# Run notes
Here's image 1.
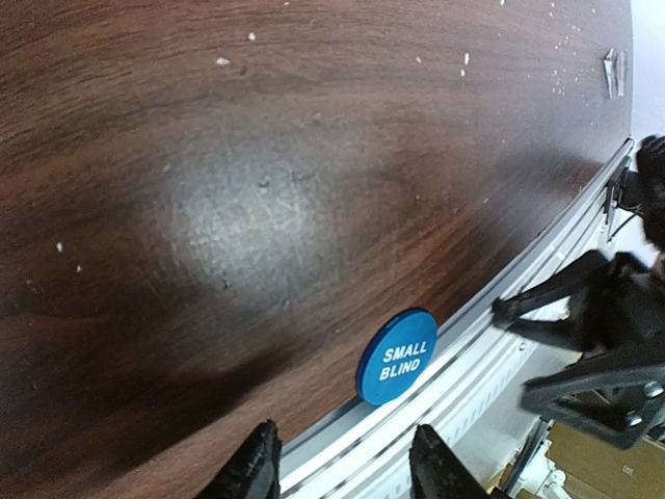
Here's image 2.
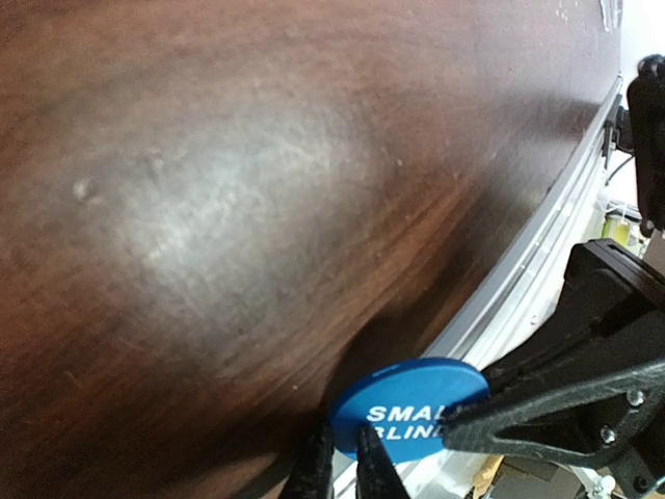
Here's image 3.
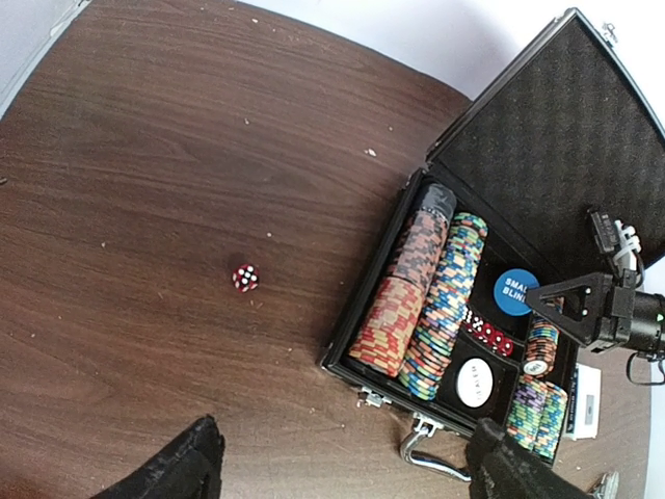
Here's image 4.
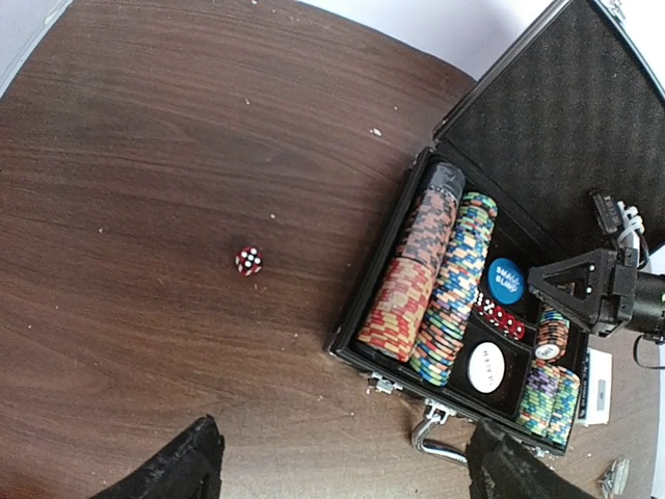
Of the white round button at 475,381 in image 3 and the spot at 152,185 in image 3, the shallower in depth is the spot at 152,185 in image 3.
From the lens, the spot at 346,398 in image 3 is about two hundred sixty-one millimetres away.
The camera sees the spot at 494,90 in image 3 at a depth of two hundred sixty-three millimetres.
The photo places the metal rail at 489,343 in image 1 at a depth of two hundred twenty-six millimetres.
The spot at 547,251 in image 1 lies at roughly two hundred fifty-nine millimetres from the camera.
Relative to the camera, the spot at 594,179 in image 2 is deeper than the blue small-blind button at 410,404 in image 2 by two hundred forty-two millimetres.
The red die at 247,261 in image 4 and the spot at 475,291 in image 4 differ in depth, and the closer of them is the red die at 247,261 in image 4.
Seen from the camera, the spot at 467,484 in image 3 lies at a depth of two hundred eighty-one millimetres.
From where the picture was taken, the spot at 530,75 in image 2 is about one hundred twenty millimetres away.
